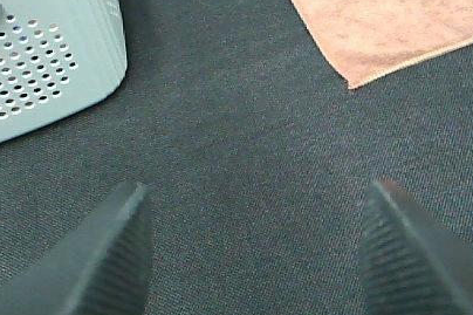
> The gripper must shift which way to line up with the grey perforated basket near (43, 52), left or right?
[1] right
[2] left
[2]
> In the direction the fingers point, how far is the grey perforated basket near (43, 52) ahead of the jaws?
[1] 0.273 metres
[2] 0.034 metres
[3] 0.136 metres
[4] 0.068 metres
[1]
